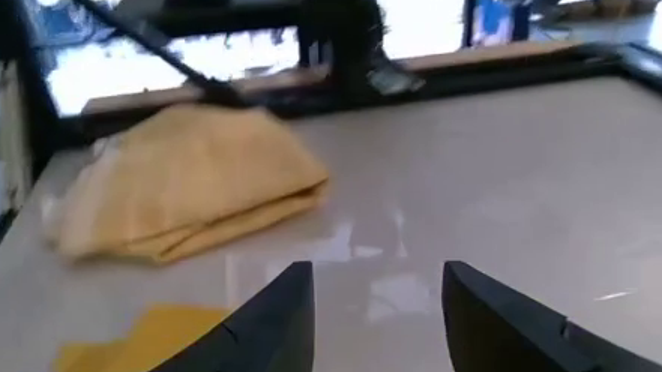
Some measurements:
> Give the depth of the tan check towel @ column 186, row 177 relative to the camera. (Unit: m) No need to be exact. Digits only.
0.46
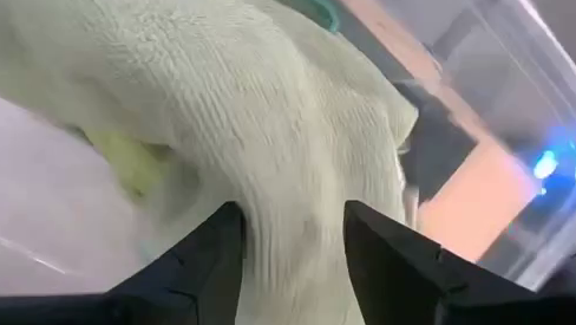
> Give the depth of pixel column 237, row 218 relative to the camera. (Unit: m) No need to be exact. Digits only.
0.10
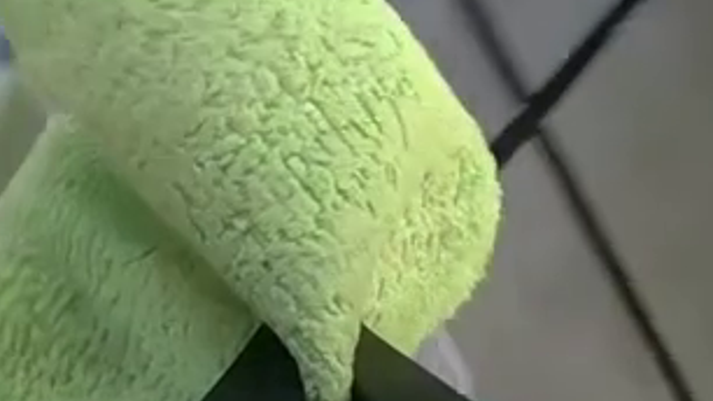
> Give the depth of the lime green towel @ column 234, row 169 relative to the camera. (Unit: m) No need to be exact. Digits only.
0.10
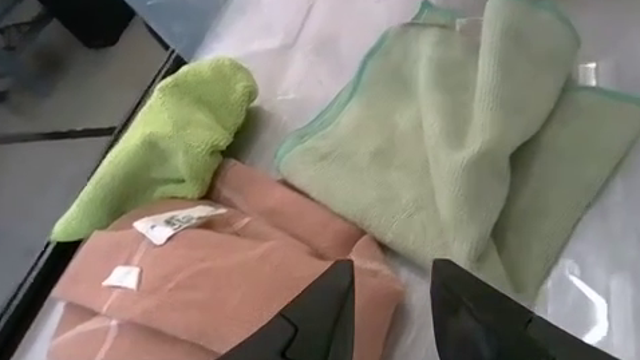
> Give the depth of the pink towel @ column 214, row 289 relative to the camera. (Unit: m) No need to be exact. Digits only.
0.22
